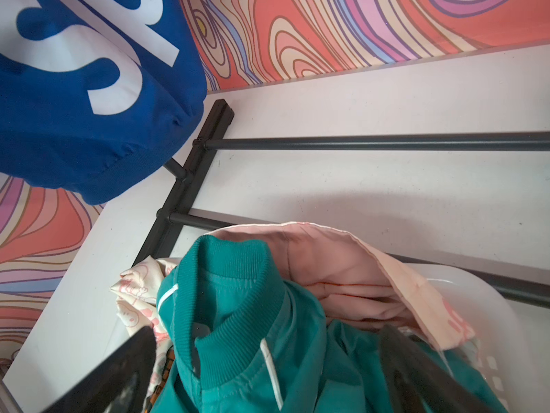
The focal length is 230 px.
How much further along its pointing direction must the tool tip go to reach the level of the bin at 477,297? ~5.4 cm.
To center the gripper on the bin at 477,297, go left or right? Right.
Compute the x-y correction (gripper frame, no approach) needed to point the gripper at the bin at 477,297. 14.2 cm right; 3.4 cm down.
